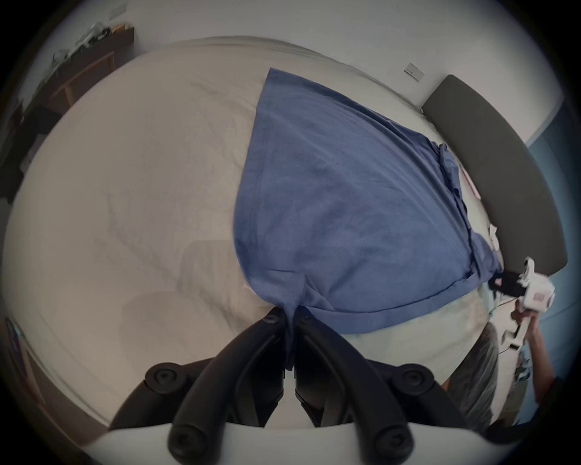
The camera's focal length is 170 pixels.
Q: How far away from the viewer does the spot at (229, 287) sit? No need to be exact.
A: 0.13 meters
Q: The spot at (295, 168) — depth? No need to be exact.
A: 0.18 meters
Q: I need the actual distance from the spot at (376, 265) to the spot at (295, 168), not the on-screen one. No need to be exact.
A: 0.14 meters
Q: How far off is the spot at (149, 154) from the spot at (229, 287)? No need to be exact.
A: 0.18 meters
